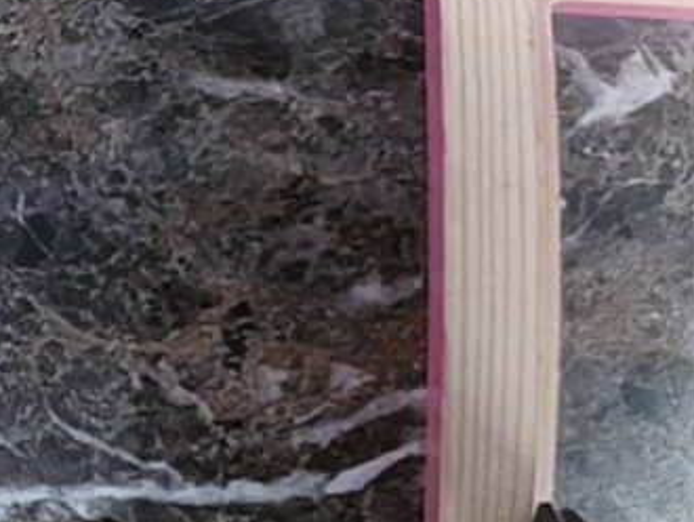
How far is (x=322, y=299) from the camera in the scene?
119 millimetres

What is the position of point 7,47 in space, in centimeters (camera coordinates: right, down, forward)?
(-6.2, -3.8, 11.7)

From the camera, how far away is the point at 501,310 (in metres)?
0.107

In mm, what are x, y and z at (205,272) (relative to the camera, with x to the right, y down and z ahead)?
(-24, 2, 119)

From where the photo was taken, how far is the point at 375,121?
11.7 cm

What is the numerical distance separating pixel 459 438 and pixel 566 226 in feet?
0.130

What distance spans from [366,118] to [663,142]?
0.053m

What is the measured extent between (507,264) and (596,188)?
2.5 centimetres

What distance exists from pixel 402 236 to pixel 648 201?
4.4cm

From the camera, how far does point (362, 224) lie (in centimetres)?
11.8

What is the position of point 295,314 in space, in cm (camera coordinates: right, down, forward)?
(-0.8, 0.9, 11.9)

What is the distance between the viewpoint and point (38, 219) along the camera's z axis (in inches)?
4.66

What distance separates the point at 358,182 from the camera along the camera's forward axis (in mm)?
118

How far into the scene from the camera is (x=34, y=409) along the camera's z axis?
0.120 m

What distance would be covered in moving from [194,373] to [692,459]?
91 millimetres

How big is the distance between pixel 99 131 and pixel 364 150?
46 mm

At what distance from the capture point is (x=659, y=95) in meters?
0.117

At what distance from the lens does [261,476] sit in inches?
4.73
